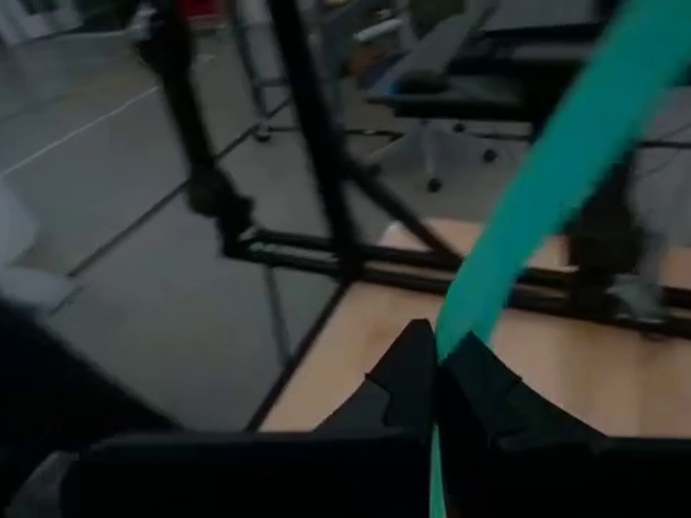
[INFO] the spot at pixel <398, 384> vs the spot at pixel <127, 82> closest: the spot at pixel <398, 384>
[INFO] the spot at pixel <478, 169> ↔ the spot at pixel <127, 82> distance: 140 in
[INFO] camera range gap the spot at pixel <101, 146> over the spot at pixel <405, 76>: 102 in
